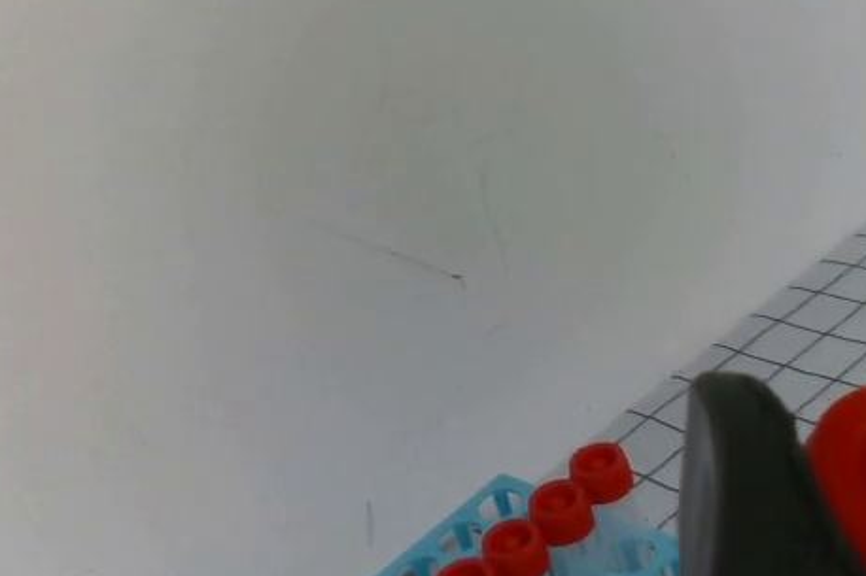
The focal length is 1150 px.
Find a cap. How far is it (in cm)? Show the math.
Pixel: (600, 465)
Edge pixels: (591, 444), (610, 501)
Size in the image = sqrt((610 - 591)**2 + (501 - 444)**2) = 60 px
Actual size ~ 3.0 cm
Distance from the camera = focal length * actual size / size in the image = 1150 * 3.0 / 60 = 57.5 cm
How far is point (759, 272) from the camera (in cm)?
86.4
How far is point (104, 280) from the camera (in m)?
0.552
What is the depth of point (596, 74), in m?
0.736
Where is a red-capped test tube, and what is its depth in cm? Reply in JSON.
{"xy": [562, 512], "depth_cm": 53.1}
